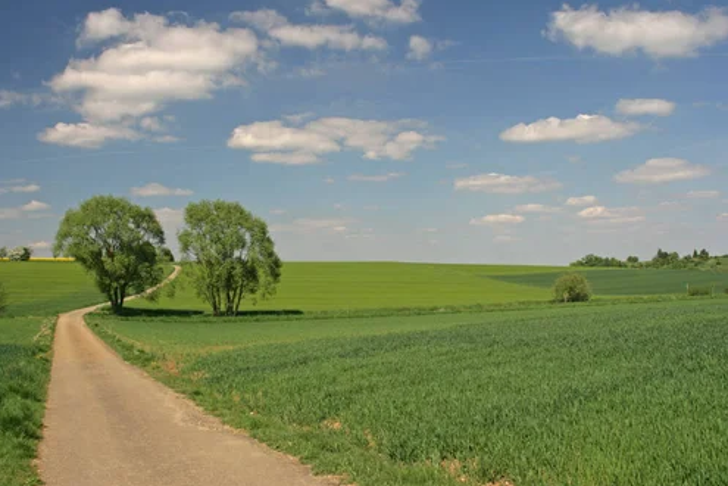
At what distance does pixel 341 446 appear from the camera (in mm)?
11402

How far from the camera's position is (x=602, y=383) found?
14161 mm

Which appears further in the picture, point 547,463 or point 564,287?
point 564,287

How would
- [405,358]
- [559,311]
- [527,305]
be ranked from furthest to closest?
1. [527,305]
2. [559,311]
3. [405,358]

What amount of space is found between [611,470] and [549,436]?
6.52 ft

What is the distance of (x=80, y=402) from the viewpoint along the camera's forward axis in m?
17.1

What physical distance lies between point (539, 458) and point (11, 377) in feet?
60.4

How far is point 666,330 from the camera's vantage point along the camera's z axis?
2639 centimetres

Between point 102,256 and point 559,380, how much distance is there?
6254 cm

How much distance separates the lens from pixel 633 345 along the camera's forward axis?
20834 millimetres

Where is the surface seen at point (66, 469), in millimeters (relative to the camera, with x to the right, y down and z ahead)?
(-5321, 4045, 10268)

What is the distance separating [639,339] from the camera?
22.8 meters

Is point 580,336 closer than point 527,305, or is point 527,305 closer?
point 580,336

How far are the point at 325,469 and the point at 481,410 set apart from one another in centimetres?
391

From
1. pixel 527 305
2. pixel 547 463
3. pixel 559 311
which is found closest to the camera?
pixel 547 463

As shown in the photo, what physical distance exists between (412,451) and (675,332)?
63.5ft

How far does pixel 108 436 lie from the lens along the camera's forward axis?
1261 centimetres

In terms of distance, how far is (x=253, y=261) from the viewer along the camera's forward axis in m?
68.5

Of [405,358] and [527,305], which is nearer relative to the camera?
[405,358]

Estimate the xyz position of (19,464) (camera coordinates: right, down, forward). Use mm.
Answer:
(-6145, 3954, 10213)

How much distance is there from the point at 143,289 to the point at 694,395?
66849 millimetres

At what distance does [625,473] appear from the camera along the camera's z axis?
8028 mm

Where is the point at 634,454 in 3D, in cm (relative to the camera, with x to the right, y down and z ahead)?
(396, 310, 868)
